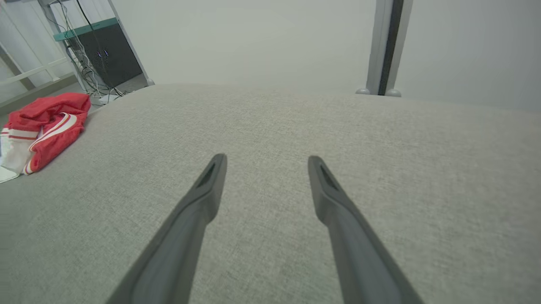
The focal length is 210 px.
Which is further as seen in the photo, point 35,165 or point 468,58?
point 468,58

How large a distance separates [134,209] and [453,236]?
0.841 feet

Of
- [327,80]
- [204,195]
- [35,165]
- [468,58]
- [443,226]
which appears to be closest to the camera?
[204,195]

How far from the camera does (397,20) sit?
46.9 cm

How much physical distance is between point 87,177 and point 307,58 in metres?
0.58

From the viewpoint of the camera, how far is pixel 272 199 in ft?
0.58

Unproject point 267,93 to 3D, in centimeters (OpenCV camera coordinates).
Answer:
(-0.2, -10.1, 37.2)

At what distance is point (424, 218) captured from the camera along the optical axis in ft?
0.47

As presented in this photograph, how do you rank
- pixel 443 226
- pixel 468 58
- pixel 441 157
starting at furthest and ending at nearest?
pixel 468 58, pixel 441 157, pixel 443 226

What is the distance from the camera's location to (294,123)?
0.26m

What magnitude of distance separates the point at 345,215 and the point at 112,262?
0.18 m

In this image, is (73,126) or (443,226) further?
(73,126)

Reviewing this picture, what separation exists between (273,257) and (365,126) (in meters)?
0.18

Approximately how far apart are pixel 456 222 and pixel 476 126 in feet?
0.49

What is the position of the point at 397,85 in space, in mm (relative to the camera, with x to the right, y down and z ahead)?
(344, -173, 548)

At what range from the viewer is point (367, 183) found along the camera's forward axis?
17.4 cm

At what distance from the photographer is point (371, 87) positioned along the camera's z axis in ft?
1.90

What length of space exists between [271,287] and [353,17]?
0.59 meters

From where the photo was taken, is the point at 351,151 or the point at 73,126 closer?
the point at 351,151

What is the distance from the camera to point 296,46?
23.67 inches

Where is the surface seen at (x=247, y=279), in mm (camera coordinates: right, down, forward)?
(-14, 84, 132)

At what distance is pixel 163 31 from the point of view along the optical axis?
797 mm

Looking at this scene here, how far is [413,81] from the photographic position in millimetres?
524
